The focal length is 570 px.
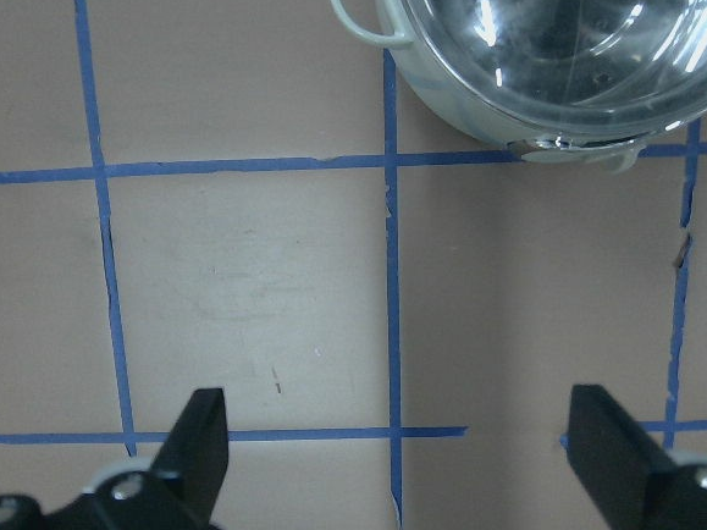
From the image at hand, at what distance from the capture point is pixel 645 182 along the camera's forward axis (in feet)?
1.487

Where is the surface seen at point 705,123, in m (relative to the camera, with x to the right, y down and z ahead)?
(0.275, -0.110, 0.443)

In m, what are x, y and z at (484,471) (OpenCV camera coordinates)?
(0.115, 0.182, 0.502)

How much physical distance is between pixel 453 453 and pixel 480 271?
6.43 inches

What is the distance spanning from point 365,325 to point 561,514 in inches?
9.68

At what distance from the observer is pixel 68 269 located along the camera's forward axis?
48.0 centimetres

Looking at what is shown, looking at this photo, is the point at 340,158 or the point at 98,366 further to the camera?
the point at 98,366

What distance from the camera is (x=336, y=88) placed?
44.8 cm

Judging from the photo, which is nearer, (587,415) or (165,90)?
(587,415)

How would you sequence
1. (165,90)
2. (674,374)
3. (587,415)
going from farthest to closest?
1. (674,374)
2. (165,90)
3. (587,415)

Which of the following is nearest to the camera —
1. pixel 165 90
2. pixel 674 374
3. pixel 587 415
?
pixel 587 415

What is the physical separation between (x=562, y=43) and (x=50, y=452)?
0.539 metres

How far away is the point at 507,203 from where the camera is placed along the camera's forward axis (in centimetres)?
46.0

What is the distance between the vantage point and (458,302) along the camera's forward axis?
47.6 centimetres

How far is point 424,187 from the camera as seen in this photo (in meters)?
0.459

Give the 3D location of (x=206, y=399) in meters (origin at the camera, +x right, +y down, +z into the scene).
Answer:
(-0.034, 0.032, 0.134)

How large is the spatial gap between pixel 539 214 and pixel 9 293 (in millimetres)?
448

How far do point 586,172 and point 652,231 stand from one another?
73 millimetres

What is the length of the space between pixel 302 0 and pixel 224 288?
0.776 feet

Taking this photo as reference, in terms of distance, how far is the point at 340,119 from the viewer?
45.2 centimetres

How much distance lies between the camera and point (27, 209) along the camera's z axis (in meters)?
0.471

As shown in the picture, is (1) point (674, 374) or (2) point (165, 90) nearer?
(2) point (165, 90)

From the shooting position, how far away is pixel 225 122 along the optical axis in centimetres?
45.4
